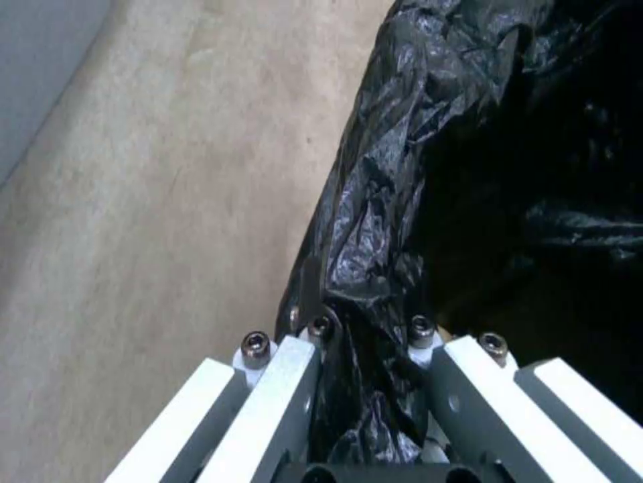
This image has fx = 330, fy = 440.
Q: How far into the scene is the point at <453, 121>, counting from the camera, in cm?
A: 13.0 cm
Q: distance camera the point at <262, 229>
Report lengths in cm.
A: 47.7 cm
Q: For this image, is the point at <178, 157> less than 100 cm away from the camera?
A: yes
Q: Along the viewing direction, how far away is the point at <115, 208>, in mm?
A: 434 mm
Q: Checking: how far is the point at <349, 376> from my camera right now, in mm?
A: 99 mm
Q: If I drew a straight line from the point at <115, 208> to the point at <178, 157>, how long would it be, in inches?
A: 3.9 in
